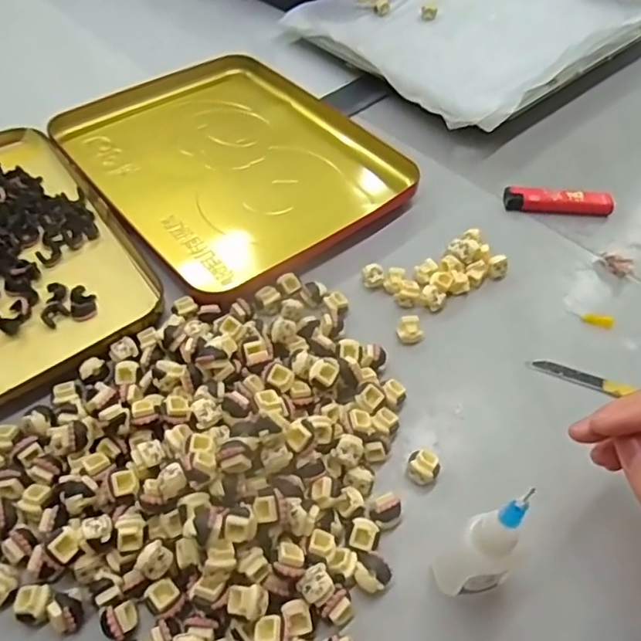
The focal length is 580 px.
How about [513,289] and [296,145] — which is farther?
[296,145]

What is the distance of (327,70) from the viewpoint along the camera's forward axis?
57.1cm

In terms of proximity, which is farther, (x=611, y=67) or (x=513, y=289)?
(x=611, y=67)

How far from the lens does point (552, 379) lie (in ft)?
1.15

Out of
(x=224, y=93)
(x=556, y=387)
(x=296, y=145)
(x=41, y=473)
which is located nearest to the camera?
(x=41, y=473)

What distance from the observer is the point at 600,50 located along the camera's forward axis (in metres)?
0.53

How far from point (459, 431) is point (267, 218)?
0.21 m

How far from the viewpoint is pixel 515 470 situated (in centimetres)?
31.4

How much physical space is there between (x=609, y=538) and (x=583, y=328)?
0.14 meters

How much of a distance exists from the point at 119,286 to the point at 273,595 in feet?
0.71

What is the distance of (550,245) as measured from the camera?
422 millimetres

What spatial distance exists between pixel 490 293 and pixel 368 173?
0.437ft

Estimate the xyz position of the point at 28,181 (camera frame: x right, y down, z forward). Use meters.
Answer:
(-0.221, -0.105, 0.440)

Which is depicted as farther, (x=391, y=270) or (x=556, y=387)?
(x=391, y=270)

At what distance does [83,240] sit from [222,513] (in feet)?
0.78

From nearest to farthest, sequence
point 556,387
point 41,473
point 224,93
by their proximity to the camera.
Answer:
point 41,473
point 556,387
point 224,93

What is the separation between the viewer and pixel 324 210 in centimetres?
43.4

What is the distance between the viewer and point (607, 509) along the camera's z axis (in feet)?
0.95

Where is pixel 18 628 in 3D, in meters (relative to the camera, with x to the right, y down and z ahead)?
(-0.135, 0.137, 0.260)

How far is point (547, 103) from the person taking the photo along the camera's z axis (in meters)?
0.50

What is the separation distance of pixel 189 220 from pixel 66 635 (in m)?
0.27

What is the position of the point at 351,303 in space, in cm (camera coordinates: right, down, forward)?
(2.1, -1.1, 38.4)

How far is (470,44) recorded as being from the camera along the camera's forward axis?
1.945ft
